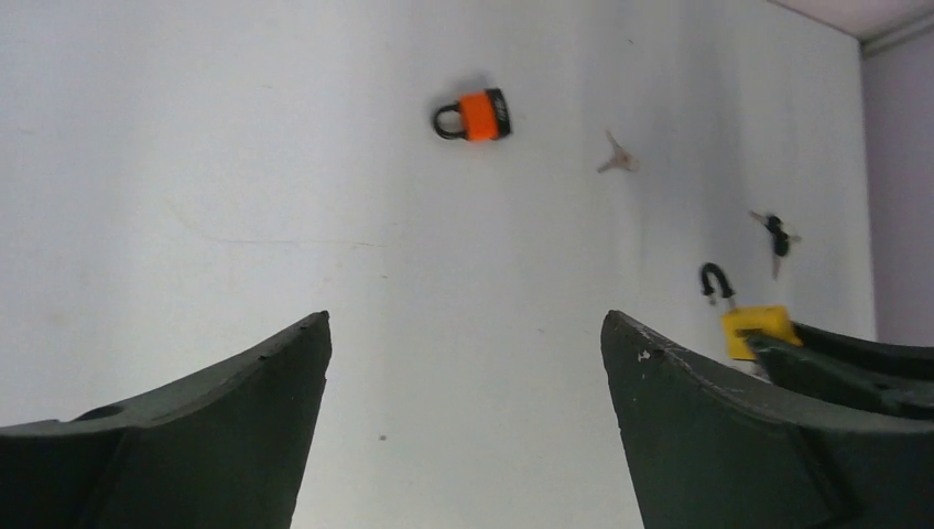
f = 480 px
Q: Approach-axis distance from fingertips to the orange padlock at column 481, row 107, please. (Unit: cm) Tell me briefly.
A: About 30.7 cm, forward only.
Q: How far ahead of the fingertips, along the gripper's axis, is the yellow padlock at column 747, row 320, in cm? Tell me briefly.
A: Close to 11.9 cm.
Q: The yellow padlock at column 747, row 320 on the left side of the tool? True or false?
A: False
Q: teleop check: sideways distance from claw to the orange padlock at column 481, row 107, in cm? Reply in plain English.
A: For the orange padlock at column 481, row 107: 1.3 cm to the right.
